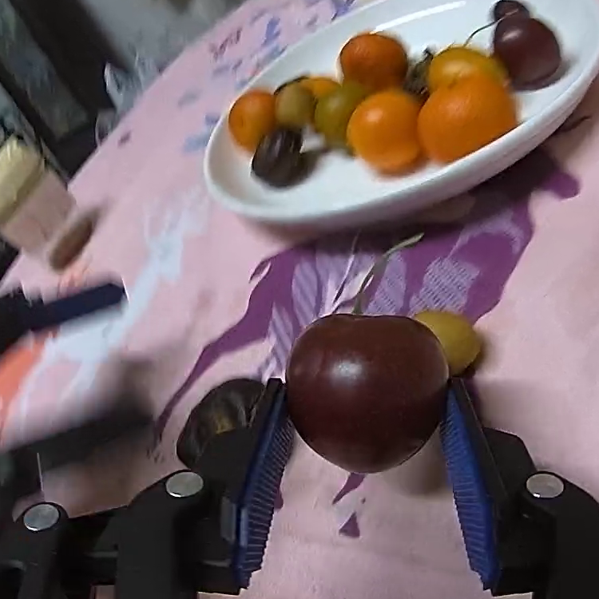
If I tell someone to run a cable straight from the camera to one object, which needs less cable, the dark cherry located at x=365, y=378 or the small yellow fruit located at x=454, y=331?
=> the dark cherry
In 'the small yellow fruit located at x=454, y=331 is ___ the camera than the dark cherry located at x=365, y=378', which phrase, farther from or closer to, would make the sentence wrong?
=> closer to
Say the small yellow fruit located at x=454, y=331 is blown leftward. Does it drift toward the middle or the edge of the image?
=> the middle
If you cut the photo in half but wanted to keep the part of the white oval plate located at x=436, y=14, which half would you throw away, left or right?
=> left
